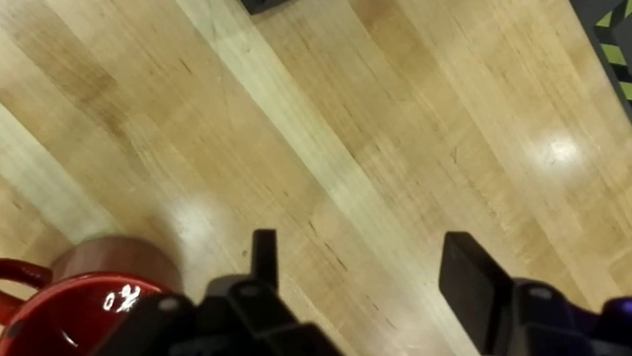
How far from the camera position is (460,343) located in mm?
366

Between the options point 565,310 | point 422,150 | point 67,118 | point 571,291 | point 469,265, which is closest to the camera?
point 565,310

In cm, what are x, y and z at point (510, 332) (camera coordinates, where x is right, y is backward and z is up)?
(4.4, -11.8, -3.5)

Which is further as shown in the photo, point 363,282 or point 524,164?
point 524,164

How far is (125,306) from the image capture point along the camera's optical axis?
10.82 inches

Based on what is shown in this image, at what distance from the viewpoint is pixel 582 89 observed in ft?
1.200

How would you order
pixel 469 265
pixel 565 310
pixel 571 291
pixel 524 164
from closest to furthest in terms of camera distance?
pixel 565 310 < pixel 469 265 < pixel 524 164 < pixel 571 291

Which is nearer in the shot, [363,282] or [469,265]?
[469,265]

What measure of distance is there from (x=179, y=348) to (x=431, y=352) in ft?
0.960

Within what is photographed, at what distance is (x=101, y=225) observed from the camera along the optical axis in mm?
277

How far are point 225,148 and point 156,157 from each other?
40 mm

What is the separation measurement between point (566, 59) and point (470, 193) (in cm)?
10.9

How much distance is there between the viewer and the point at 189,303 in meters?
0.113

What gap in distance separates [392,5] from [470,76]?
2.73 inches

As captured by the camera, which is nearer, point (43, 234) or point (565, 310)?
point (565, 310)

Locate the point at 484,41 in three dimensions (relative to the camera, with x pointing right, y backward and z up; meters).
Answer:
(0.105, -0.335, 0.086)

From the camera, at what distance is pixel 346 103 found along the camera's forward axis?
0.312m

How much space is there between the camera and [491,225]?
35.8 cm

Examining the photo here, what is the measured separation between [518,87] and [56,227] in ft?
0.985

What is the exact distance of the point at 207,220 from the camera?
0.968 ft

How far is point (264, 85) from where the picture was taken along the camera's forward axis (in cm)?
29.4

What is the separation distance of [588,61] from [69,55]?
329 millimetres

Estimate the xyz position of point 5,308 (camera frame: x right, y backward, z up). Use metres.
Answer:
(-0.129, -0.198, -0.054)
